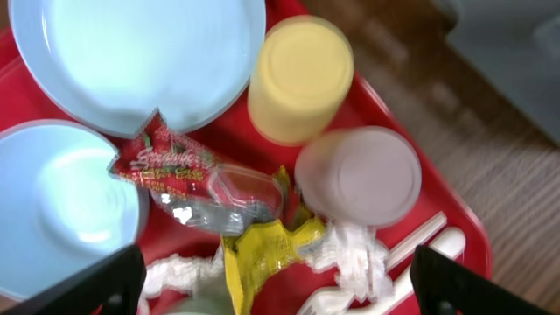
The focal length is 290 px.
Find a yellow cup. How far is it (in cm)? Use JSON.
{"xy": [304, 70], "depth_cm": 15.7}
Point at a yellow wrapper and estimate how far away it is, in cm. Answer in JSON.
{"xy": [261, 252], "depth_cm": 19.9}
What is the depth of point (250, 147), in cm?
24.0
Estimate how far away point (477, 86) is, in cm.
25.2
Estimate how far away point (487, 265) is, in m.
0.230
